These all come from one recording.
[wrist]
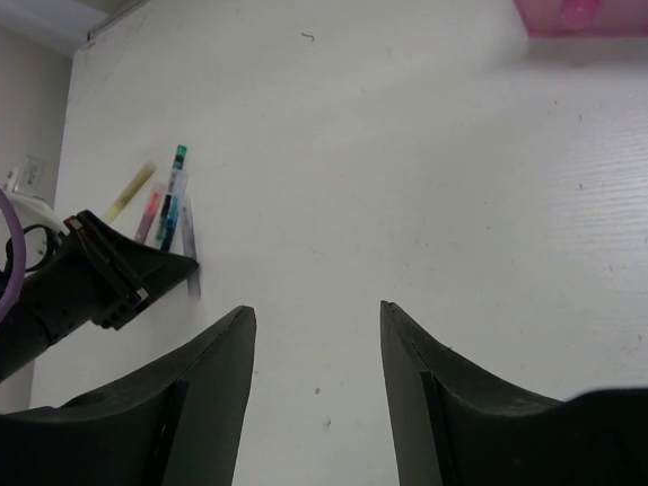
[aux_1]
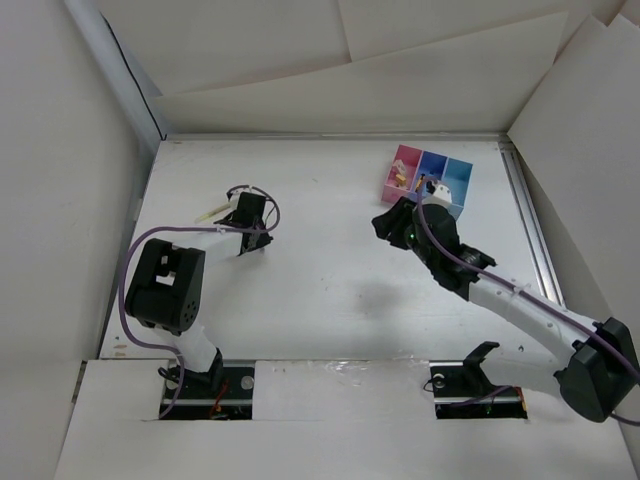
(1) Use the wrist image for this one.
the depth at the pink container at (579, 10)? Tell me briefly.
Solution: 24.8 centimetres or so.
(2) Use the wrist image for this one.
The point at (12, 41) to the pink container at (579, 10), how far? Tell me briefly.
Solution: That's roughly 87.1 centimetres.
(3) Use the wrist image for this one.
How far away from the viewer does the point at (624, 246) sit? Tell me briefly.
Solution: The depth is 24.9 centimetres.
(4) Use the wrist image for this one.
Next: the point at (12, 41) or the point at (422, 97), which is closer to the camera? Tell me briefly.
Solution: The point at (422, 97) is closer.
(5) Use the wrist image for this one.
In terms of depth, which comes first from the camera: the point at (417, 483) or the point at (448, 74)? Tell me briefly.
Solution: The point at (417, 483) is in front.
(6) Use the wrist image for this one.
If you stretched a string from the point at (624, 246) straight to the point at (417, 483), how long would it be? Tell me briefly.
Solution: 23.0 centimetres or so.
